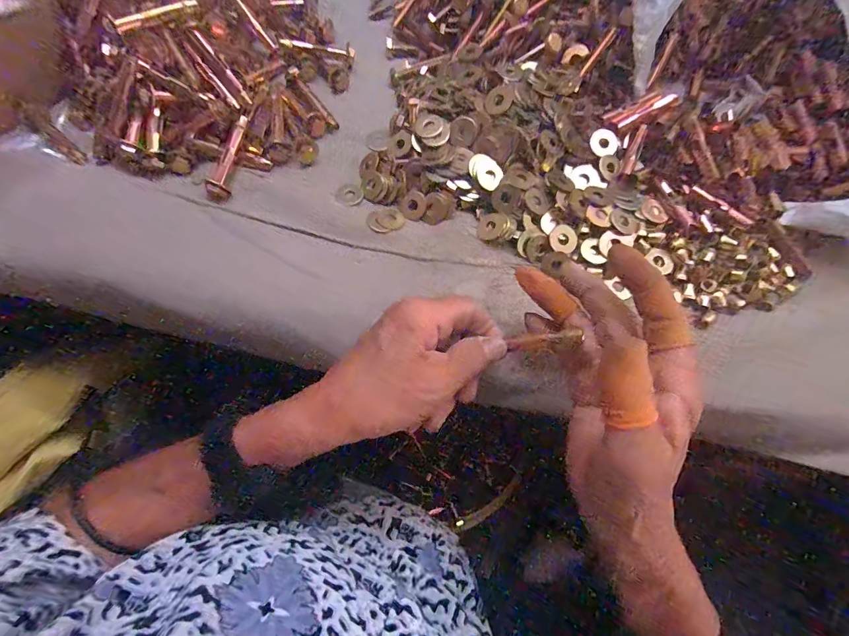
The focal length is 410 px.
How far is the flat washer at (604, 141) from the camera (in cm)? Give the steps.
Endpoints: (589, 142), (620, 142)
Actual size ≈ 2.3 cm
Size in pixels = 620 - 589 = 31 px
Depth = focal length · actual size / size in pixels = 410 · 2.3 / 31 = 30.4 cm
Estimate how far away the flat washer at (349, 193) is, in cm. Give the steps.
Endpoints: (334, 195), (363, 195)
Actual size ≈ 2.2 cm
Size in pixels = 363 - 334 = 29 px
Depth = focal length · actual size / size in pixels = 410 · 2.2 / 29 = 31.1 cm
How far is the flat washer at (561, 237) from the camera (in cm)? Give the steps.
Endpoints: (564, 224), (564, 253)
Actual size ≈ 2.1 cm
Size in pixels = 253 - 224 = 29 px
Depth = focal length · actual size / size in pixels = 410 · 2.1 / 29 = 29.7 cm
